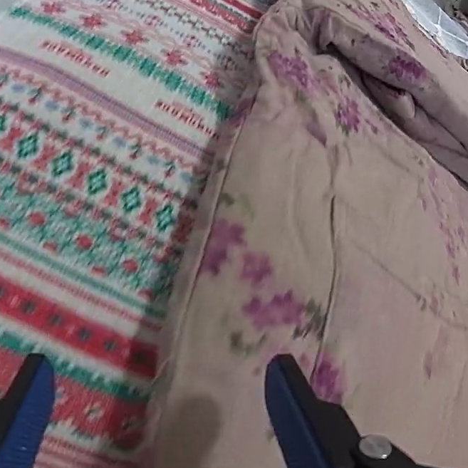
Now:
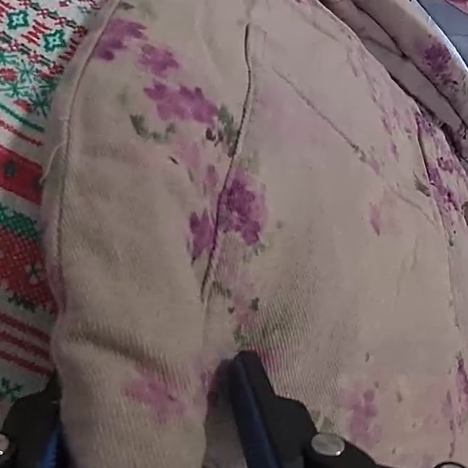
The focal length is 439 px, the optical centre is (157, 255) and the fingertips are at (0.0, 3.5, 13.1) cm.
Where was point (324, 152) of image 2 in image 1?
[392, 314]
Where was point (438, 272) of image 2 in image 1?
out of view
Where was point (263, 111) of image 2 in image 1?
[345, 295]
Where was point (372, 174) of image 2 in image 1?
[431, 318]
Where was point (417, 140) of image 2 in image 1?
out of view
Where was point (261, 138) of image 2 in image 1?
[342, 322]
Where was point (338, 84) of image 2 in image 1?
[408, 230]
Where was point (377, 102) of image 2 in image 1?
[444, 227]
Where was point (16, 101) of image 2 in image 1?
[139, 292]
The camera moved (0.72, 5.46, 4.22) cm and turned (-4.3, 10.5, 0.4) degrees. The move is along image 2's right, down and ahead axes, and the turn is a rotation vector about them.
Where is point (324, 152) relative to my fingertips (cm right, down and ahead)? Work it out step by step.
Match in image 1: (392, 314)
Lens distortion: too large to triangulate
Depth ~ 16.2 cm
Right of the camera ~ 6.6 cm
Down from the camera ~ -4.1 cm
From the fingertips = (right, down, depth) - fingertips = (6.6, -4.1, 16.2) - (0.0, 3.5, 13.1) = (6.6, -7.6, 3.1) cm
Between the fingers? no
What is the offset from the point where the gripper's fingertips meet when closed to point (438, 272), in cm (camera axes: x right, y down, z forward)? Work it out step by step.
Match in image 1: out of view, so can't triangulate
Depth ~ 20.1 cm
Right of the camera ~ 15.1 cm
Down from the camera ~ 0.9 cm
From the fingertips = (right, down, depth) - fingertips = (15.1, 0.9, 20.1) - (0.0, 3.5, 13.1) = (15.1, -2.6, 7.0) cm
Between the fingers? no
